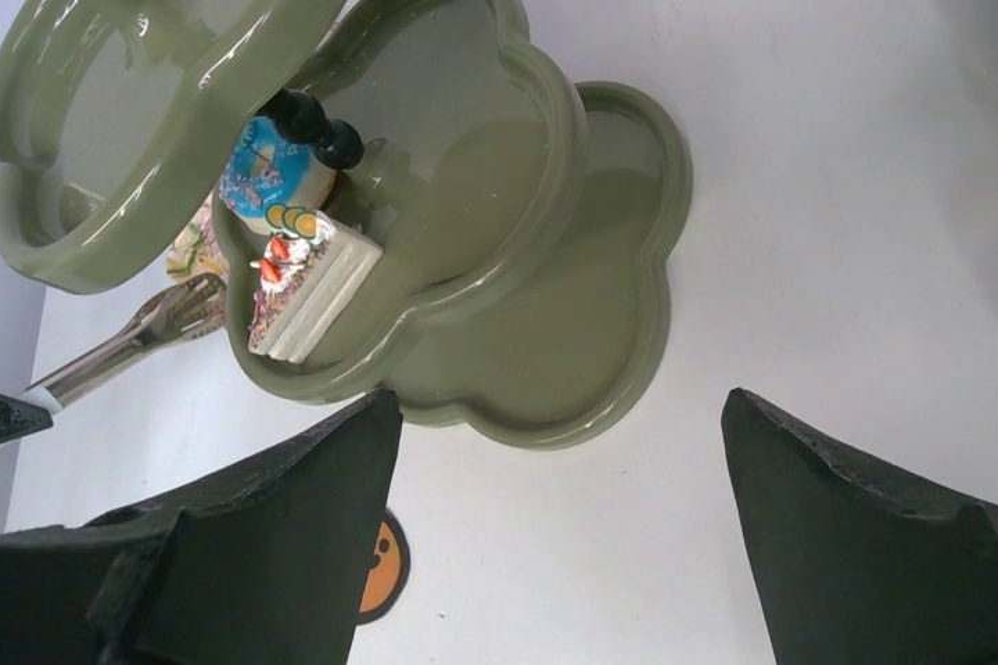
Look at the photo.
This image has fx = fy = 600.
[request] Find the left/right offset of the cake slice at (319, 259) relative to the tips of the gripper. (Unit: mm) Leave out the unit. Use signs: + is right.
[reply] -111
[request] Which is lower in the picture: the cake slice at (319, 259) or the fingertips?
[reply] the fingertips
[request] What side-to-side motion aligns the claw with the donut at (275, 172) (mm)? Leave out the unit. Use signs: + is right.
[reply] -145
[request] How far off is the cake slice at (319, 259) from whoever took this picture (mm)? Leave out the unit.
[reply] 271
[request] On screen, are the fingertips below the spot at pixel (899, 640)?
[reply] no
